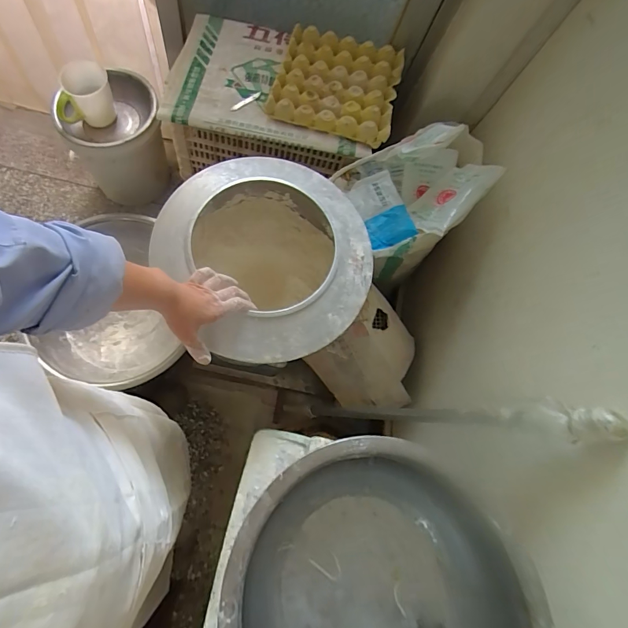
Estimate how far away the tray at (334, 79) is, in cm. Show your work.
Opposite edges: (275, 75), (392, 110)
True size ≈ 29.8 cm
Size in pixels = √((392 − 275)² + (110 − 75)²) = 122 px
Focal length ≈ 380 px
Distance = focal length × true size ÷ size in pixels = 380 × 29.8 ÷ 122 = 92.8 cm
